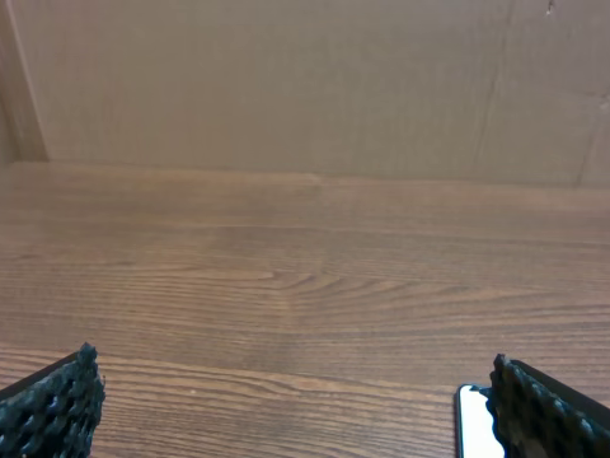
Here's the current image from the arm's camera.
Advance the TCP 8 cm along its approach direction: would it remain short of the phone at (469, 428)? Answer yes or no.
Yes

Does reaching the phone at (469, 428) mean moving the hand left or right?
Right

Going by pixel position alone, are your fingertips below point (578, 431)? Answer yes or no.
No

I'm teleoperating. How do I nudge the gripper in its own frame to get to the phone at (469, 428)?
10.7 cm to the right, 15.3 cm down and 10.6 cm forward

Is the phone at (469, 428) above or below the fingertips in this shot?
Below

